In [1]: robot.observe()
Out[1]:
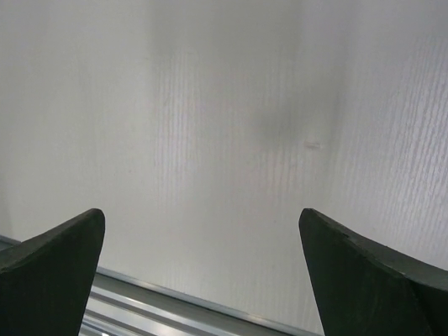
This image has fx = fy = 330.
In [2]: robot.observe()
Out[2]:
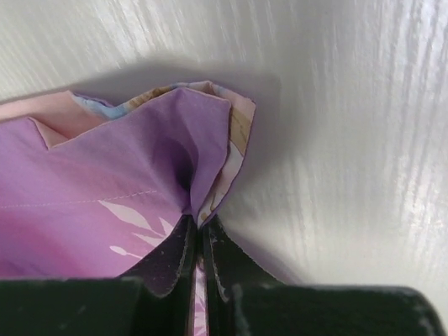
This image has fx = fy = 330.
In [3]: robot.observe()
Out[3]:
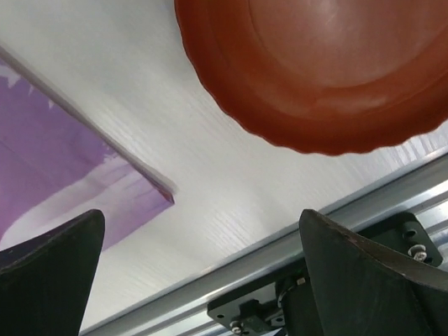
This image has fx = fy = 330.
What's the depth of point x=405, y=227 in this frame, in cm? 25.2
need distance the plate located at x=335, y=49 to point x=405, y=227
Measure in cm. 15.4
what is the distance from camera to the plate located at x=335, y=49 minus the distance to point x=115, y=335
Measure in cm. -17.7
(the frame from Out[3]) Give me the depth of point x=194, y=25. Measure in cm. 16.1
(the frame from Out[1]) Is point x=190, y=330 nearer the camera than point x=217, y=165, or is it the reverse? point x=217, y=165
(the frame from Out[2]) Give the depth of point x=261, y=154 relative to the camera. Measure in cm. 11.4
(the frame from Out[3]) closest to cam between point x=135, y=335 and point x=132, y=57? point x=132, y=57
